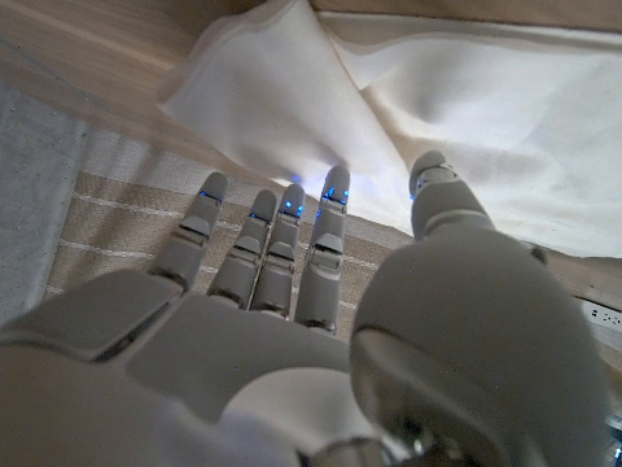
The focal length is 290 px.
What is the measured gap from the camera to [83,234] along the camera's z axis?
0.68 m

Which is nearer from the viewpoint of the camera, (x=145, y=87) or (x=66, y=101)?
(x=145, y=87)

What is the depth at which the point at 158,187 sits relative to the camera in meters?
0.70

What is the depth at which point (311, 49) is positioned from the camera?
4.31 inches

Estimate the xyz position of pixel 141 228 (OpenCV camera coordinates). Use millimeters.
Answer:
(-411, -9, 693)

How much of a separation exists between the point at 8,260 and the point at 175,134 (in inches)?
19.48

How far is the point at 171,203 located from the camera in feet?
2.29

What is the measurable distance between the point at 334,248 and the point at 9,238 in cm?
77.5

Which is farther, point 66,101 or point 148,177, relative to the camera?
point 148,177

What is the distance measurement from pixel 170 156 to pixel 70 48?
1.615ft

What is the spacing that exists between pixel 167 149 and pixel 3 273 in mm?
408

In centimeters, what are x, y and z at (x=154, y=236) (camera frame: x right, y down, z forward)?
(-38.2, 0.8, 69.6)

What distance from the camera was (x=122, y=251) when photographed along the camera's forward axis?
0.69 m

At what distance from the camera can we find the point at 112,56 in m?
0.21

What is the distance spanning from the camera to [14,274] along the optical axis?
61.3 centimetres

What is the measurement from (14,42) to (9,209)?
46.6 cm

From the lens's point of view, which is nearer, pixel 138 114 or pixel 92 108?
pixel 138 114

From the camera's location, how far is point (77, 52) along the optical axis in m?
0.23

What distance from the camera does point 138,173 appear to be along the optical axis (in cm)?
69.0

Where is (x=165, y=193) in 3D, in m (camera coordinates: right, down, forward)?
(-0.355, -0.088, 0.698)

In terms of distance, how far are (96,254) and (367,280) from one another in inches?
26.39

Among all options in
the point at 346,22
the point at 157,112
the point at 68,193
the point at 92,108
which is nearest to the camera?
the point at 346,22

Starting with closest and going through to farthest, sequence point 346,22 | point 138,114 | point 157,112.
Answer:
point 346,22 → point 157,112 → point 138,114
